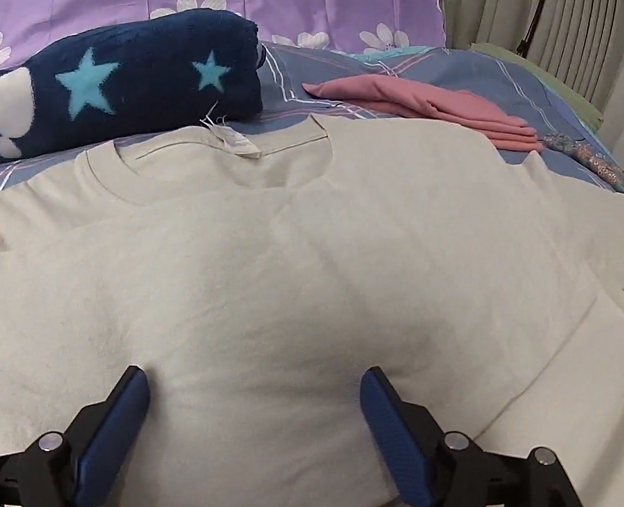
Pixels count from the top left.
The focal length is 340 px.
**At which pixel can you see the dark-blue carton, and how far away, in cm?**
I don't see any dark-blue carton in this image.

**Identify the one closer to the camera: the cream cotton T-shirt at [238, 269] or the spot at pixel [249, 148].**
The cream cotton T-shirt at [238, 269].

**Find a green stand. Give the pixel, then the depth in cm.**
I can't find the green stand in this picture.

